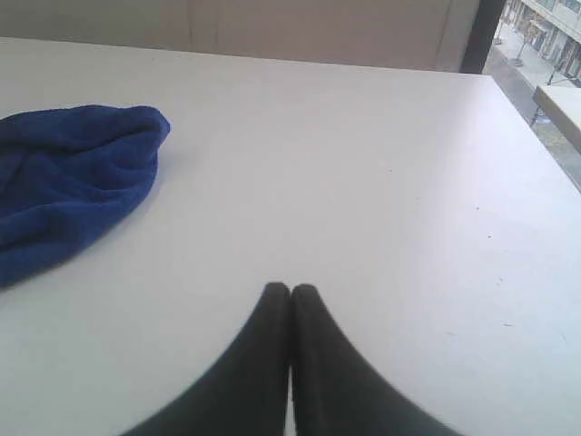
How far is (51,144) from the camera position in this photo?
1.260 feet

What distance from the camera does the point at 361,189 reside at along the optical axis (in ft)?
1.43

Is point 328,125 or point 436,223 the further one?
point 328,125

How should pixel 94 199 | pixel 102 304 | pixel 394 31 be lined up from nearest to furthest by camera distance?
pixel 102 304, pixel 94 199, pixel 394 31

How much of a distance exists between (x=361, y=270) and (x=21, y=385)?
23.3cm

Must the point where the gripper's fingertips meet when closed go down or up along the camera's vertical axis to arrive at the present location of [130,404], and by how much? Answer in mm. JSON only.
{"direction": "down", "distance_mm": 83}

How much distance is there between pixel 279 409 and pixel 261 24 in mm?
831

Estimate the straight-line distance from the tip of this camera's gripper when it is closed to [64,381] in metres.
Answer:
0.20

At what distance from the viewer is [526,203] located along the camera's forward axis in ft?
1.42

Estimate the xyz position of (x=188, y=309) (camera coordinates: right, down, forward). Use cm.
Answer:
(-6.9, 7.5, 30.7)

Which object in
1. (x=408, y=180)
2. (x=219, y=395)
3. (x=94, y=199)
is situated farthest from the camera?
(x=408, y=180)

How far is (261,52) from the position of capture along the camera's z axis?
0.85 meters

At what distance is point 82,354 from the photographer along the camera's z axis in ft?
0.90

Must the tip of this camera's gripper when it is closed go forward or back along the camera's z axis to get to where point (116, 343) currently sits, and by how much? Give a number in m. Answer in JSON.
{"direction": "forward", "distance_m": 0.163}

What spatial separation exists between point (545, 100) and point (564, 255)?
0.42m

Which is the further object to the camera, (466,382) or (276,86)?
(276,86)

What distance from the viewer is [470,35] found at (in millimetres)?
928

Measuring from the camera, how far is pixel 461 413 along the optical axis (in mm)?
261

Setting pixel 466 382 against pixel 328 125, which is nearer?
pixel 466 382

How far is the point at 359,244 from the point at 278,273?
76mm

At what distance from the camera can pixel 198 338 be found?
0.950 feet

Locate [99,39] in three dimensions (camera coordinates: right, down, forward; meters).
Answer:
(-0.342, -0.289, 0.814)

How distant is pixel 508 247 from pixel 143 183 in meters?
0.32

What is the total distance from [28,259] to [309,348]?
29.7 centimetres

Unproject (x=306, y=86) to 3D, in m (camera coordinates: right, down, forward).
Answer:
(0.024, -0.159, 0.630)

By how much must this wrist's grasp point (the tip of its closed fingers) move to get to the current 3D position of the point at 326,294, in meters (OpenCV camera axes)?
(0.028, 0.037, 0.205)

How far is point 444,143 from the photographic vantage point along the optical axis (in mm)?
518
